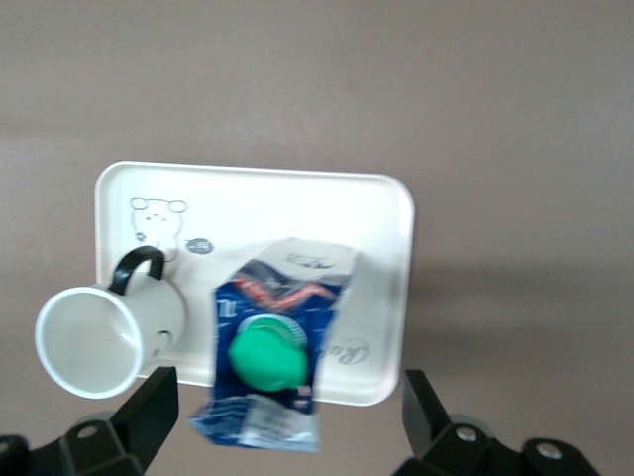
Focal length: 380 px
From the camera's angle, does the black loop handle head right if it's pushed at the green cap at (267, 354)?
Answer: yes
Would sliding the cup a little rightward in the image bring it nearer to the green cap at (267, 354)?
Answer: yes
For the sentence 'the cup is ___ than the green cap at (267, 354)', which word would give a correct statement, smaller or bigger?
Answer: bigger
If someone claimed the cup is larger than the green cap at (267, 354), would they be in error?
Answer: no
